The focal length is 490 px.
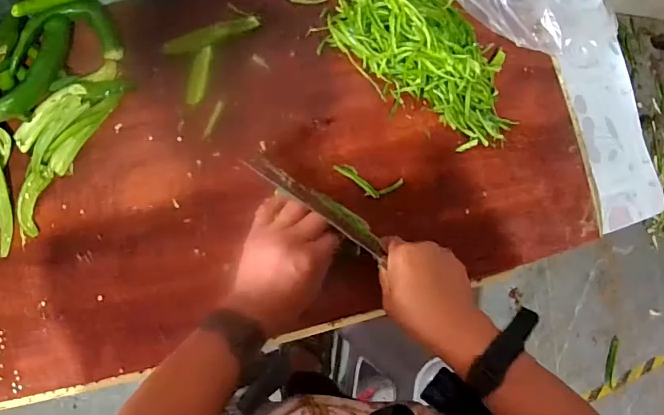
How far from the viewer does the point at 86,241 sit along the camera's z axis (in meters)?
0.441

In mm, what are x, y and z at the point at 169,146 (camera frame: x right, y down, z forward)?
(-159, -64, 471)

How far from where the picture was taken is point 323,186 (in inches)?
20.01

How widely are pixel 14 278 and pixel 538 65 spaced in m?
0.669

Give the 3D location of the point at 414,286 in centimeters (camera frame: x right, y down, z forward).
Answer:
(6.8, 6.3, 39.4)

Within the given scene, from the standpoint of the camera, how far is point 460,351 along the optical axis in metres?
0.366

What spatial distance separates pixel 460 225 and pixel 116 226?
366 millimetres

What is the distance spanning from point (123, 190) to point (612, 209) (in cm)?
62.0

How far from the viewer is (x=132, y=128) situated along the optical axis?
0.466 metres

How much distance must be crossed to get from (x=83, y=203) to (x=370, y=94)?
32.1 centimetres

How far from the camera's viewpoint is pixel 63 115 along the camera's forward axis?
42.4cm

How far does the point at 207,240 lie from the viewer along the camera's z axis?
1.537ft

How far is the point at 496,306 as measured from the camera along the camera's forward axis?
1.360 metres

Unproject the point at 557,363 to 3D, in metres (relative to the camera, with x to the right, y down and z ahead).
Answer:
(0.790, 0.493, 1.496)

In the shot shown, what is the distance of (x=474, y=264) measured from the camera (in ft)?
1.781

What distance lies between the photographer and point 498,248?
551mm
